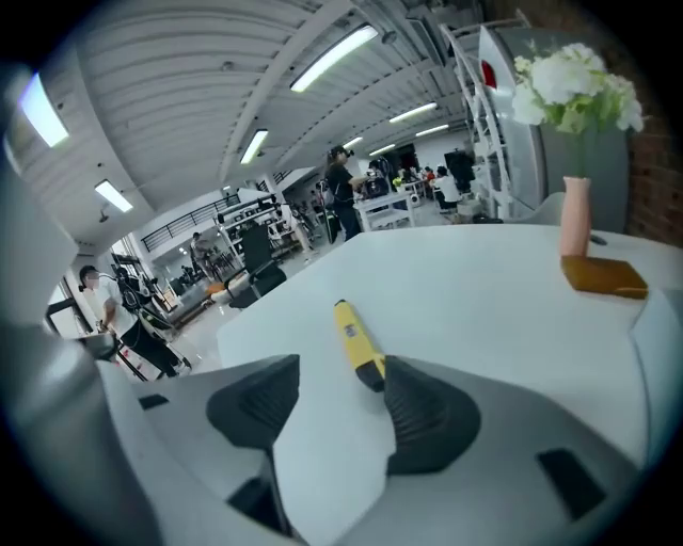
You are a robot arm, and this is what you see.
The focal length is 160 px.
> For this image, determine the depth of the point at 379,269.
About 347mm.
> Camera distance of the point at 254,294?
About 1385mm.
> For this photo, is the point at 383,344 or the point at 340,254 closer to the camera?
The point at 383,344.
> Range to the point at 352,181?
About 1752mm.
